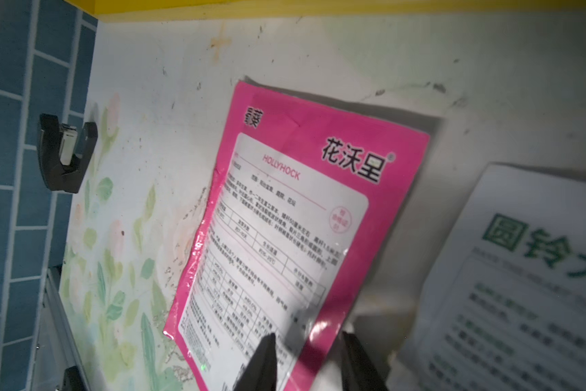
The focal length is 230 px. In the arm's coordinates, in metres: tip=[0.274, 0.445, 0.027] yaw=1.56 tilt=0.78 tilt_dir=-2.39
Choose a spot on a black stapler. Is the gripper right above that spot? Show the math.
Black stapler: pixel (63, 168)
Spot straight below the gripper: (316, 335)
Gap right in the image ≈ -0.353 m
Gap up in the image ≈ 0.114 m
Image right, in the arm's axes = (cos(yaw), sin(yaw)) = (cos(1.56), sin(1.56)) = (0.011, 1.000)
Image up, in the arm's axes = (-sin(yaw), cos(yaw)) = (-1.000, 0.011)
Move = gap right × image right + gap up × image up = -0.353 × (0.011, 1.000) + 0.114 × (-1.000, 0.011) = (-0.118, -0.352) m
New position = tip + move = (0.274, 0.445) + (-0.118, -0.352) = (0.156, 0.093) m
Distance to move = √((-0.118)² + (-0.352)²) = 0.371 m
Lined up (within 0.02 m)? 0.371 ≥ 0.02, so no
